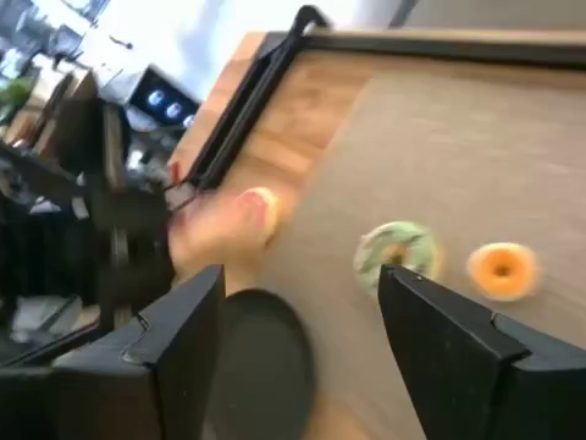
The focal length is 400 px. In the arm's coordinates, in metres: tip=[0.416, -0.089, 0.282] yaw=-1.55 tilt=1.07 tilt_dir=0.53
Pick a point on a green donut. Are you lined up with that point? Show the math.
Green donut: at (397, 252)
Going straight down, the gripper lands at: (542, 384)
Gap right in the image ≈ -0.080 m
Gap up in the image ≈ 0.122 m
Image right, in the arm's axes = (cos(yaw), sin(yaw)) = (cos(-1.55), sin(-1.55)) = (0.021, -1.000)
Image up, in the arm's axes = (-sin(yaw), cos(yaw)) = (1.000, 0.021)
Move = gap right · image right + gap up · image up = -0.080 · (0.021, -1.000) + 0.122 · (1.000, 0.021) = (0.120, 0.083) m
Goal = tip + move = (0.416, -0.089) + (0.120, 0.083) = (0.536, -0.006) m
Length of the move = √(0.120² + 0.083²) = 0.146 m
Lined up (within 0.02 m)? 0.146 ≥ 0.02, so no
